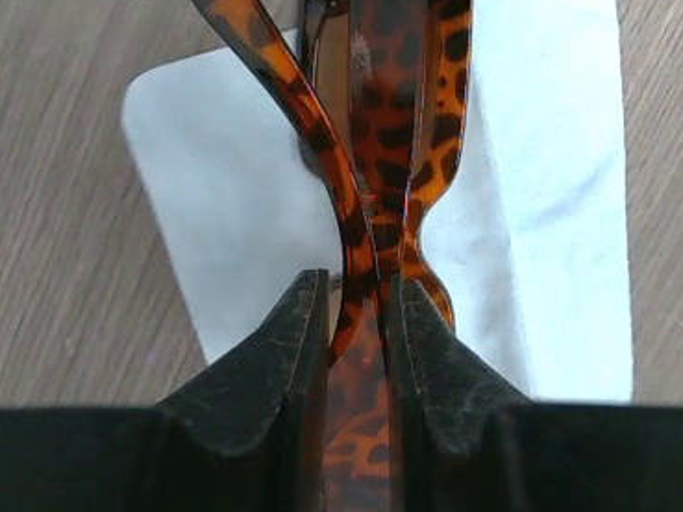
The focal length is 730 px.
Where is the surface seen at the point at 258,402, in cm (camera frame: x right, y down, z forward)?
(-0.9, 1.6, 8.3)

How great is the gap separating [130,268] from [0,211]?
38 millimetres

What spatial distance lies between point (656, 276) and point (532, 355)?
4.4 cm

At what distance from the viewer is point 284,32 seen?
0.187m

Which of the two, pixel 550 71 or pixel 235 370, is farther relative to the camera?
pixel 550 71

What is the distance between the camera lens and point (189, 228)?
203mm

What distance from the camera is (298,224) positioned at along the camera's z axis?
20.4 centimetres

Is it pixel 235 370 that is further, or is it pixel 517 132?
pixel 517 132

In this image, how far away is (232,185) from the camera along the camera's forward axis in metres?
0.200

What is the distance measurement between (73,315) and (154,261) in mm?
28

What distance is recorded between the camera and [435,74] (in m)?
0.162

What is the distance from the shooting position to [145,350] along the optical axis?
0.702ft

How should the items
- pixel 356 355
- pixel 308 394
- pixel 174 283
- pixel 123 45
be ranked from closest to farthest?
pixel 308 394, pixel 356 355, pixel 123 45, pixel 174 283

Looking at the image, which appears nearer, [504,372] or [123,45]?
[123,45]

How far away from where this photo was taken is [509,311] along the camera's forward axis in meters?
0.215

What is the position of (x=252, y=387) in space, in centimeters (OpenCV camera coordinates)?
(-1.0, 1.5, 8.8)

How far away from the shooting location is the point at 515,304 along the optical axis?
214mm

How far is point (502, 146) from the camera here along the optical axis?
0.200 m

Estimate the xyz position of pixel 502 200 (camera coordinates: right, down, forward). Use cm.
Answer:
(4.6, -1.6, 20.5)

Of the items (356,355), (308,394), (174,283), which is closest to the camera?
(308,394)

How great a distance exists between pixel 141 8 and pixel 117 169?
0.043 m

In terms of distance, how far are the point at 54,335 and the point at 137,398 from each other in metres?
0.030

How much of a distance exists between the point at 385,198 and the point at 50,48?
0.098m
